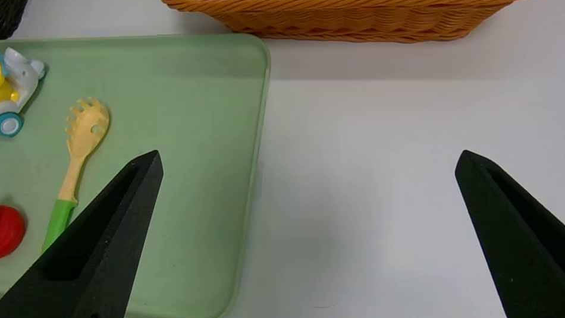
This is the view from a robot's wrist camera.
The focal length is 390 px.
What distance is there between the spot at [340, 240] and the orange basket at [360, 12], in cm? 18.2
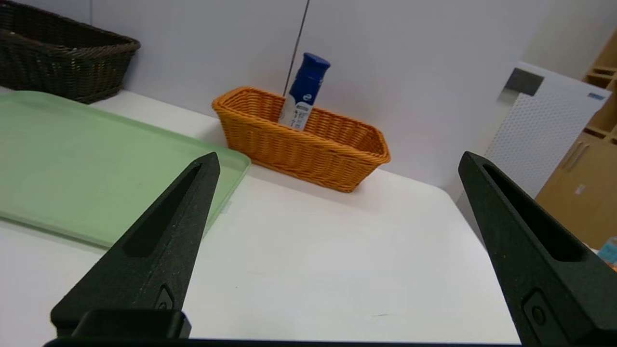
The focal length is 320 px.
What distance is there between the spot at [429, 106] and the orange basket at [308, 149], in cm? 30.8
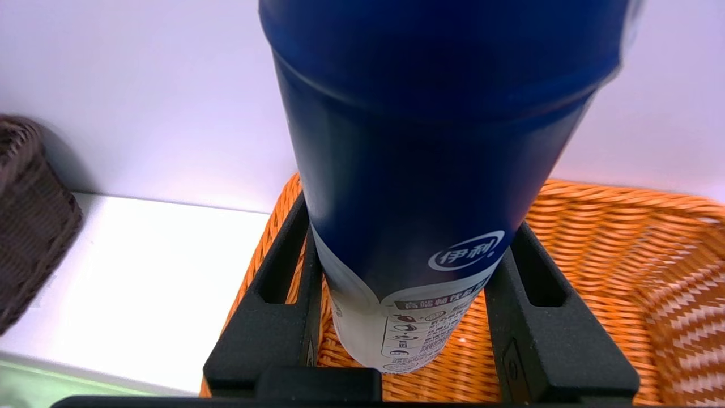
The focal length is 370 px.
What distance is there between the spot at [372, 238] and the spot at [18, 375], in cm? 34.5
